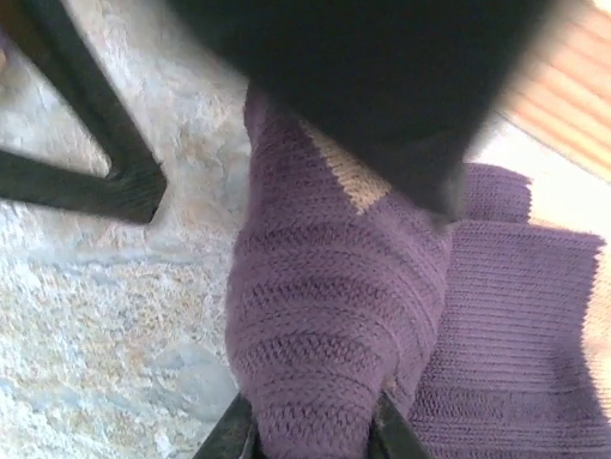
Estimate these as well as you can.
[request] Under 80 mm from the camera, the point at (186,133)? (yes/no)
[reply] no
[request] Say the depth of the point at (199,385). No need to be exact.
[reply] 116 mm
[request] is the point at (230,382) closer than 83 mm to the camera
(yes/no)
[reply] no
